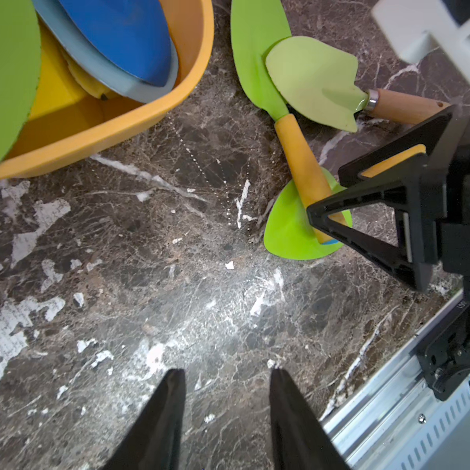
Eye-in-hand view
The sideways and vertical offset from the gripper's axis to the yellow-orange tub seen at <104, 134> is 0.057 metres left and 0.071 metres up.
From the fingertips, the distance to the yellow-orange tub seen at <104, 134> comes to 0.112 metres.
